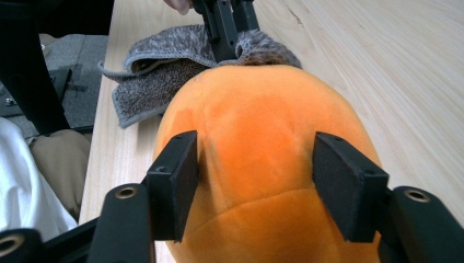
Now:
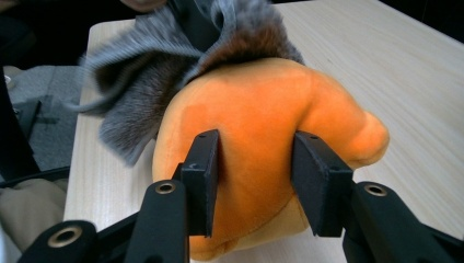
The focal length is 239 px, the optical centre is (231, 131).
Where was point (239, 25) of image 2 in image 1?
moved
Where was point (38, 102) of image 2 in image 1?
[69, 70]
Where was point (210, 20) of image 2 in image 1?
moved
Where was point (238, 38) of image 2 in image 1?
moved
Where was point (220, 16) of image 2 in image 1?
moved
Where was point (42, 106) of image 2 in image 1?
[72, 74]
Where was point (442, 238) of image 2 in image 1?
on the gripper
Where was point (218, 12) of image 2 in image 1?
moved
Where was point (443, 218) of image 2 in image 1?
out of view
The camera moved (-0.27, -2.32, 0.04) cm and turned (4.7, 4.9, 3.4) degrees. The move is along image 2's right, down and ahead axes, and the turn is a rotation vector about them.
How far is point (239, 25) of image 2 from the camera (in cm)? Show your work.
In image 1: it moved, so can't triangulate
Depth by eye ≈ 10.7 cm
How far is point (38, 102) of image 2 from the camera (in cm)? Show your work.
In image 1: (69, 70)
Lens distortion: small
Without the rotation = (69, 70) rotated by (-4.7, -4.9, -3.4) degrees = (37, 98)
Parallax in y = 98 − 102 = -4 px, too small to triangulate
Depth by eye ≈ 123.1 cm
